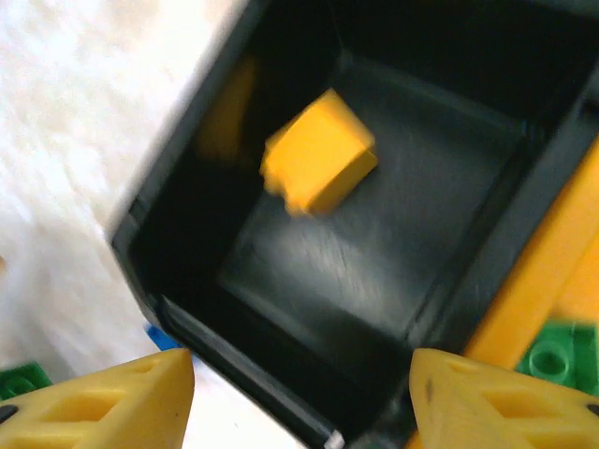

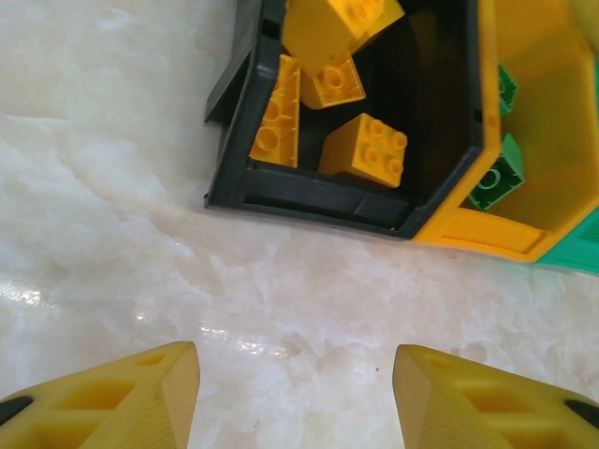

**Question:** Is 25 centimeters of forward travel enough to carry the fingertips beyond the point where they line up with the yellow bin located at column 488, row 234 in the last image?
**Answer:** yes

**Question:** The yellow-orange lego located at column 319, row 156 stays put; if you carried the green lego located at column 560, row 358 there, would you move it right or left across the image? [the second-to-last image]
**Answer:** left

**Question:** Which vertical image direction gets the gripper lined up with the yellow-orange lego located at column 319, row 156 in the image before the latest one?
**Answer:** up

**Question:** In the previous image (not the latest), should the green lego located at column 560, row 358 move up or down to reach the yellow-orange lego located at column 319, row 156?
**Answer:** up

